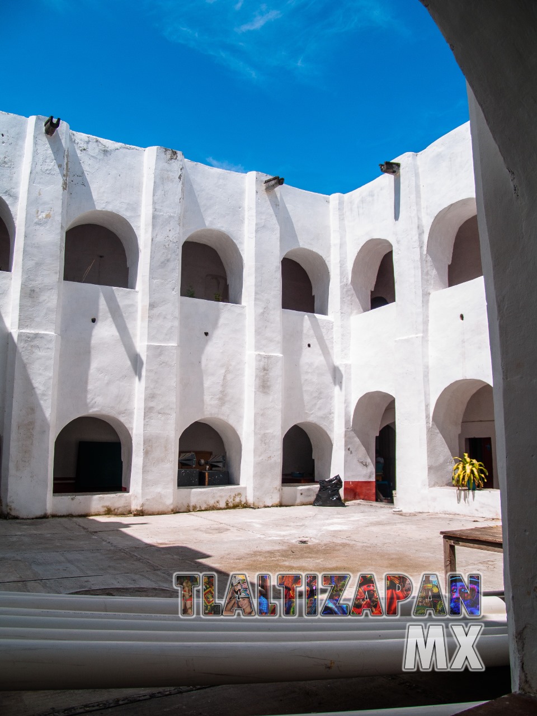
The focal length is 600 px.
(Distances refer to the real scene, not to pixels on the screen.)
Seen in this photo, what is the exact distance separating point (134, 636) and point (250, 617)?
1.18 meters

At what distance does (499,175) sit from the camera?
270cm

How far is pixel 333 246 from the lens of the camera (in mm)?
16719

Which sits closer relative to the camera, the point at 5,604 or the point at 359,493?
the point at 5,604

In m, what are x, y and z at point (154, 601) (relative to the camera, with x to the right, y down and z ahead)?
(-0.76, 1.62, 4.00)

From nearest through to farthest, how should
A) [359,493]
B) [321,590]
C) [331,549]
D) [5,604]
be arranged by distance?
[5,604] → [321,590] → [331,549] → [359,493]

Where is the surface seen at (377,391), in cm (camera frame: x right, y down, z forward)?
(283, 88, 1562)

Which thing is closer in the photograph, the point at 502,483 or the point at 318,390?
the point at 502,483

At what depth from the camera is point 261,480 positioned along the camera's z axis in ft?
47.8

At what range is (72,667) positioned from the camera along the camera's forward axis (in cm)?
223

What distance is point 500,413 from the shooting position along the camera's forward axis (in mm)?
2643

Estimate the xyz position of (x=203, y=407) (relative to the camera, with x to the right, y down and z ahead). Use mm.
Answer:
(-1562, 1186, 14445)

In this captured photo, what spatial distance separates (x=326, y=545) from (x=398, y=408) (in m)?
5.80

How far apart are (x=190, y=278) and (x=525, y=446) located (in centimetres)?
1500

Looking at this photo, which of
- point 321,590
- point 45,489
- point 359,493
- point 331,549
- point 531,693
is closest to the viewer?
point 531,693

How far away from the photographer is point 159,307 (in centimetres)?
1378

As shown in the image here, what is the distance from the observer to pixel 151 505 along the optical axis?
43.3 ft

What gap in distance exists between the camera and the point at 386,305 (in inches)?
599

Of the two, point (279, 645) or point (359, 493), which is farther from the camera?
point (359, 493)

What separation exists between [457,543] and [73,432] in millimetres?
11870

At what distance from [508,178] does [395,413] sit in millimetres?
14381

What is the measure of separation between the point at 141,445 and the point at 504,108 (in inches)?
465

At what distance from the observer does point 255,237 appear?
15.3 metres
